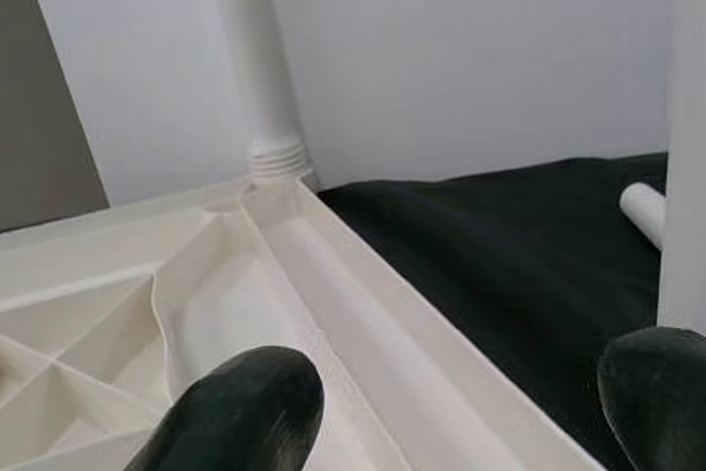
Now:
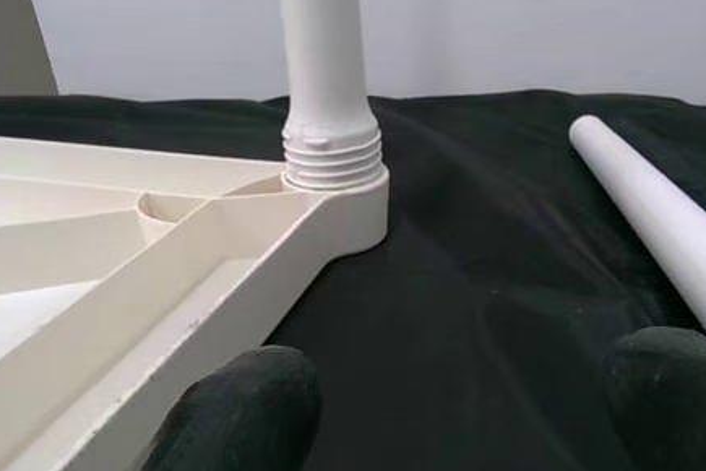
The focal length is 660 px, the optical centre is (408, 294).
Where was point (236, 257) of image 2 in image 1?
hidden
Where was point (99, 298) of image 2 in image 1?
hidden
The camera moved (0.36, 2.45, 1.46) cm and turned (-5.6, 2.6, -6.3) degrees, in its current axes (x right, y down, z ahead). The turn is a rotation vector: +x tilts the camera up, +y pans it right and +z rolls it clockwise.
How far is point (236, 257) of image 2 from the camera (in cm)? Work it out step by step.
In image 1: hidden, so can't triangulate
Depth ~ 31.1 cm
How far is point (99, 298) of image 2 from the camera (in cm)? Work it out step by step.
In image 1: hidden, so can't triangulate
Depth ~ 22.3 cm
